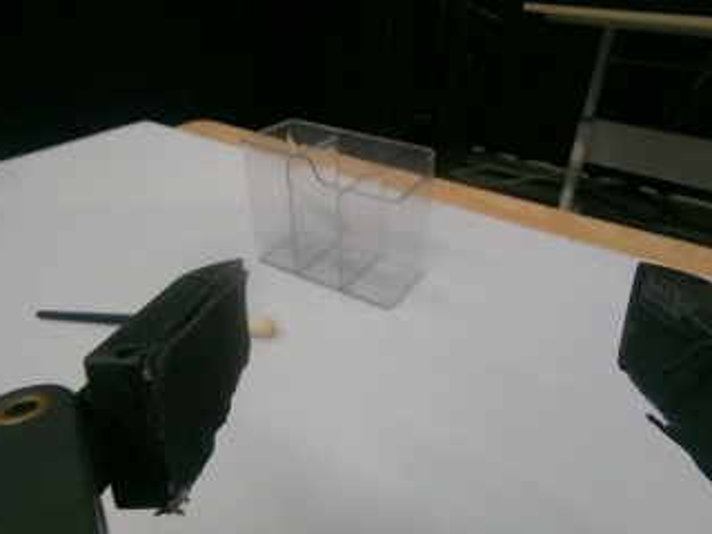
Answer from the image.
(1) whats closer to the camera the spot at pixel column 94, row 167 or the brush at column 83, row 319
Solution: the brush at column 83, row 319
(2) Please tell me the depth of the holder at column 341, row 210 as seen from the camera.
Solution: 325 mm
(3) Is it the case that the spot at pixel column 330, row 461 is closer to the camera than the spot at pixel column 56, row 216? True or false?
Solution: true
(4) Please tell me the depth of the spot at pixel column 70, row 350 as seen from the camera.
Solution: 316 mm
(5) Give the depth of the spot at pixel column 401, row 332 relative to the camera.
Solution: 328 mm
